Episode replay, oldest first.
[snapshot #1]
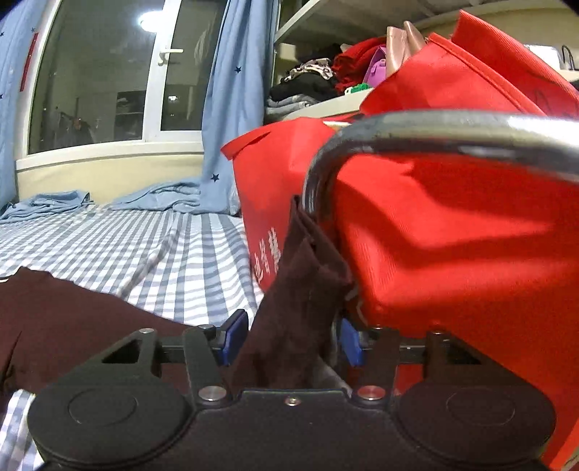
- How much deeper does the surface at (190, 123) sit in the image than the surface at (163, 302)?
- ~87 centimetres
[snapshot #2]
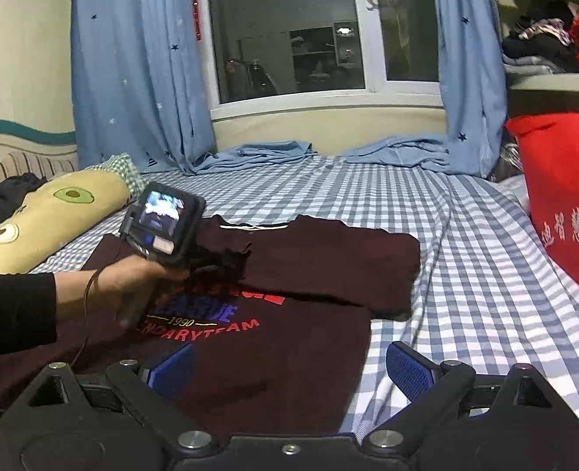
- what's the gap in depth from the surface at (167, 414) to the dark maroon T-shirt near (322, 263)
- ~46 centimetres
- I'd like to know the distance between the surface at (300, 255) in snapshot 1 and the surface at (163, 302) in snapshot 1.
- ~28 centimetres
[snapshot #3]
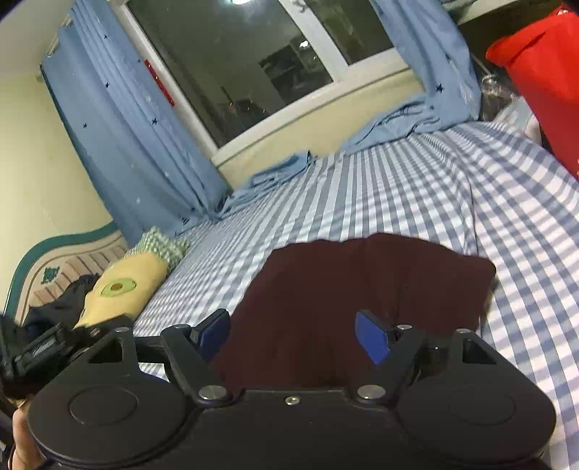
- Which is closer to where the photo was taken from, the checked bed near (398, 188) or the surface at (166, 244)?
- the checked bed near (398, 188)
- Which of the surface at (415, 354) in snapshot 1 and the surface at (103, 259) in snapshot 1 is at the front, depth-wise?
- the surface at (415, 354) in snapshot 1
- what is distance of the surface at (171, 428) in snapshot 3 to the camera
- ~4 centimetres
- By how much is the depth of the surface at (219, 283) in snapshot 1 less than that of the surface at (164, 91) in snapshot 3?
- 76 centimetres
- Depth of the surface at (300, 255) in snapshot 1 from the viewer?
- ~20 centimetres
